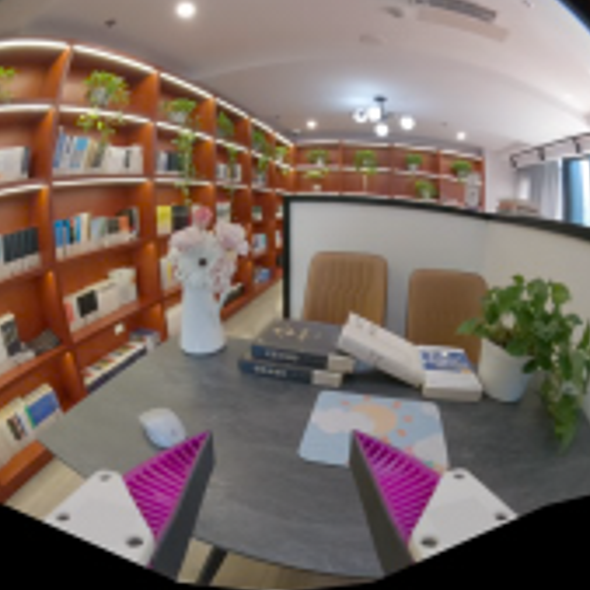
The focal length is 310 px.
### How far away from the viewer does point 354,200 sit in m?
1.55 meters

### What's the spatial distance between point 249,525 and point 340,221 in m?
1.50 meters

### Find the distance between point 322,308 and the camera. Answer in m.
1.55 meters

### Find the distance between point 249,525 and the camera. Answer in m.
0.30 meters

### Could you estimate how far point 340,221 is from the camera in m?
1.60 meters

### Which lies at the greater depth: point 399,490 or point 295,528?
point 295,528

